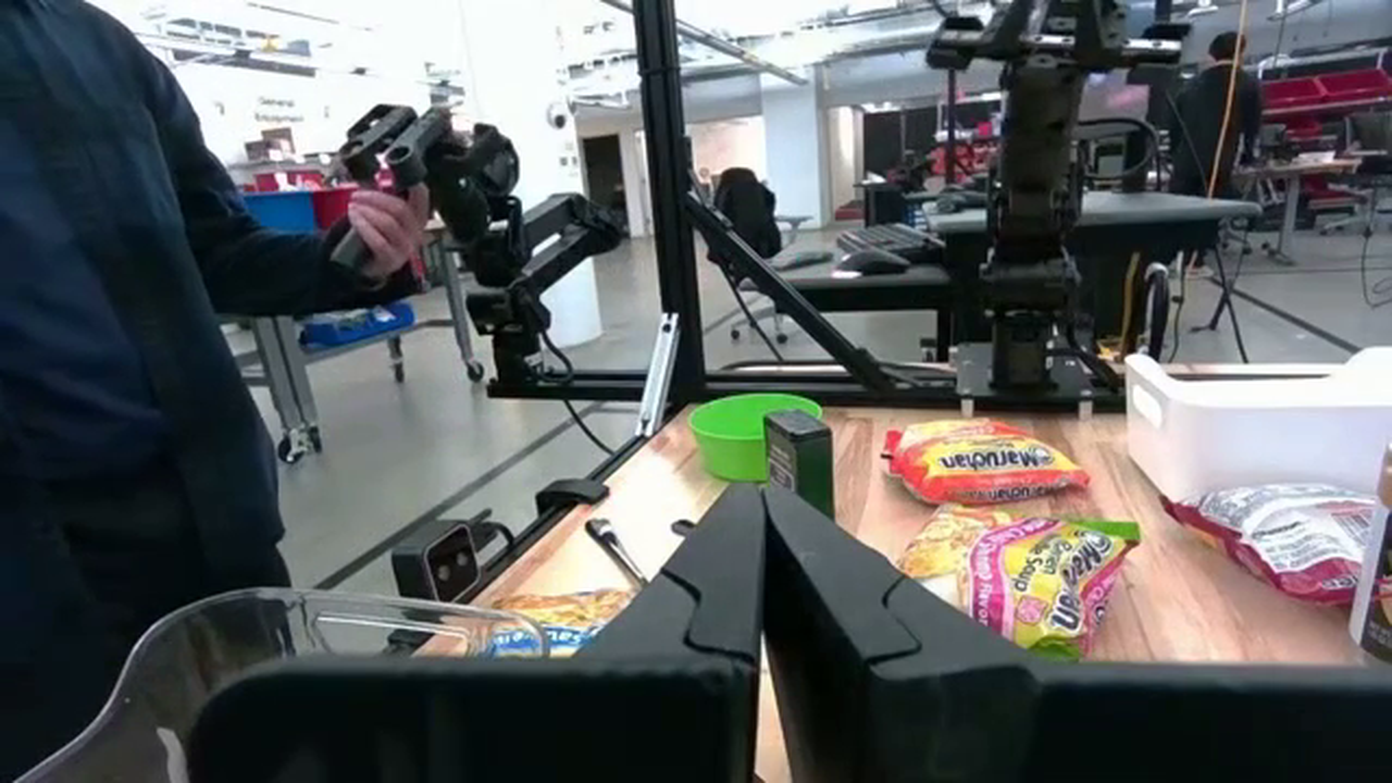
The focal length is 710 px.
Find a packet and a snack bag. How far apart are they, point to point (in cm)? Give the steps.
Packet: pixel (968, 460), depth ≈ 52.9 cm
Snack bag: pixel (1288, 529), depth ≈ 39.1 cm
Offset in the image plane ≈ 13.0 cm
Depth offset = 52.9 − 39.1 = 13.8 cm
Straight-line distance = √(offset in the image plane² + depth offset²) = √(13.0² + 13.8²) = 19.0 cm
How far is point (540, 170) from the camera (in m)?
3.61
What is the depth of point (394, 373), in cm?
440.5
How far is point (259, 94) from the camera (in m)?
4.15
